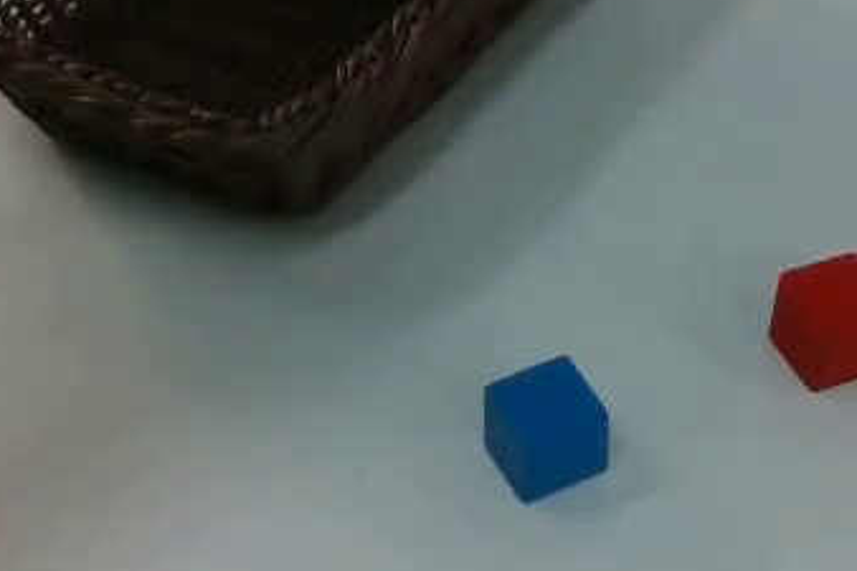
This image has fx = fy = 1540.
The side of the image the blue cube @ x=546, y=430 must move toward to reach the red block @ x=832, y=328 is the right.
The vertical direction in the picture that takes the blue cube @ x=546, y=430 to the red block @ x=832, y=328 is up.
